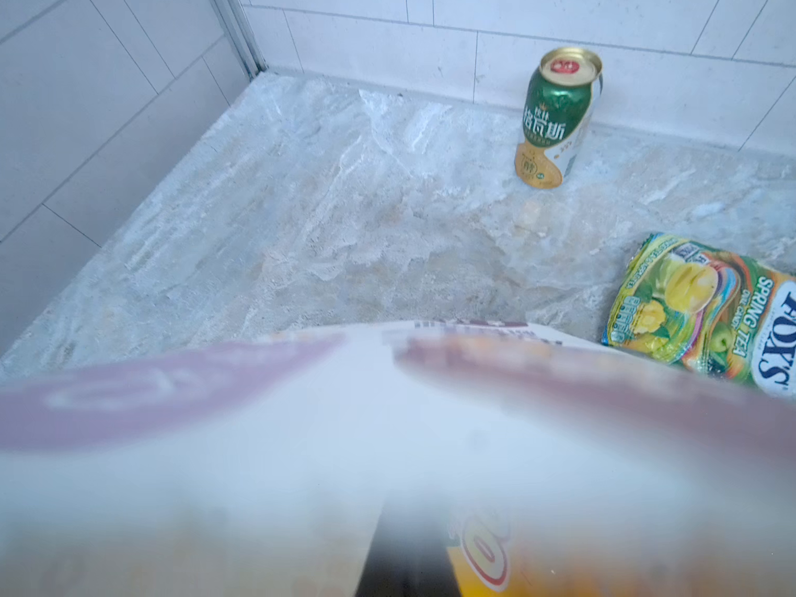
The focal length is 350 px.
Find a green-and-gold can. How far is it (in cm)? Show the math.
Pixel: (565, 85)
Opposite edges: (524, 104), (586, 128)
Apparent size = √((586 − 524)² + (128 − 104)²) = 66 px
True size ≈ 6.3 cm
Depth = focal length × true size ÷ apparent size = 350 × 6.3 ÷ 66 = 33.4 cm
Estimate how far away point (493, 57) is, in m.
0.462
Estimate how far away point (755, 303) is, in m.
0.284
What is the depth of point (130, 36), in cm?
47.5
